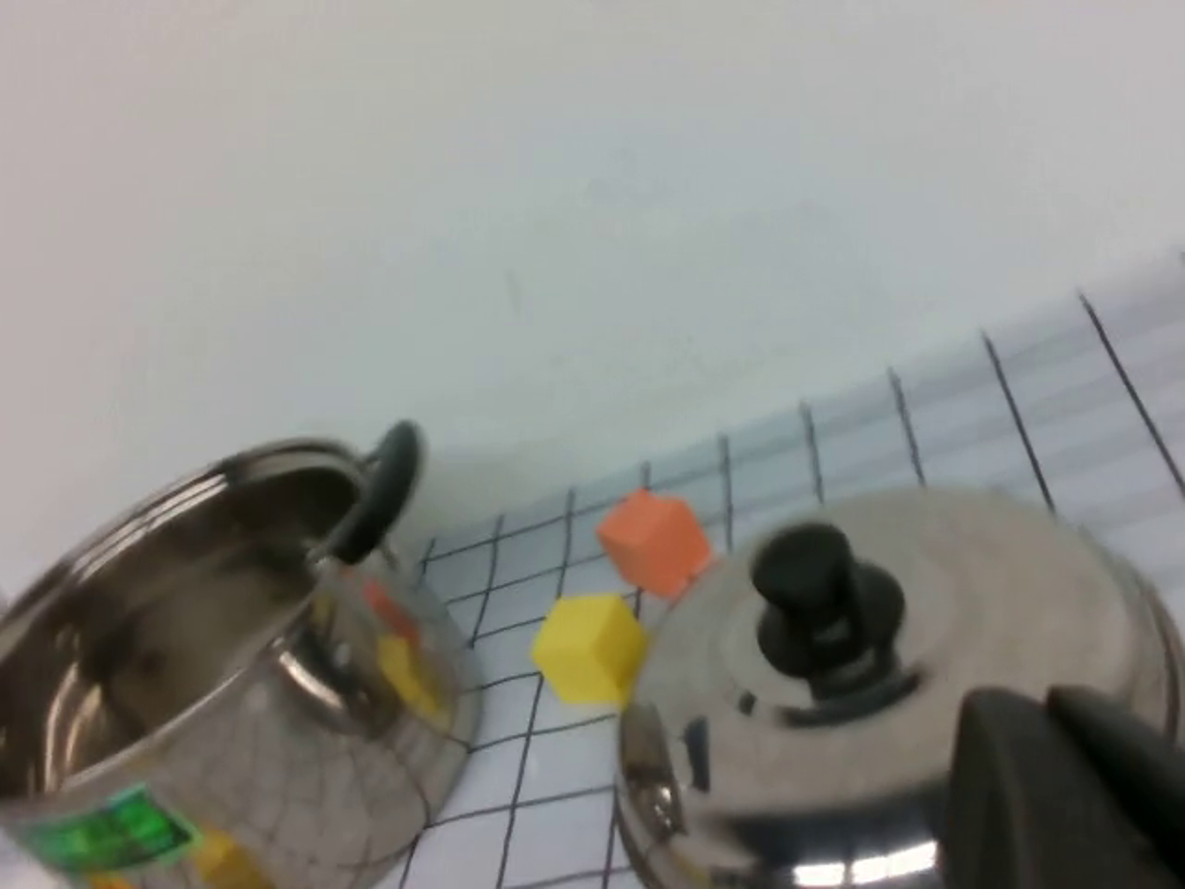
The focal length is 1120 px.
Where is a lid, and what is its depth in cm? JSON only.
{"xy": [808, 675], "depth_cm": 38.2}
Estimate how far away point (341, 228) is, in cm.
58.9
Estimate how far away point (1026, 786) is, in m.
0.09
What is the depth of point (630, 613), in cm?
49.8
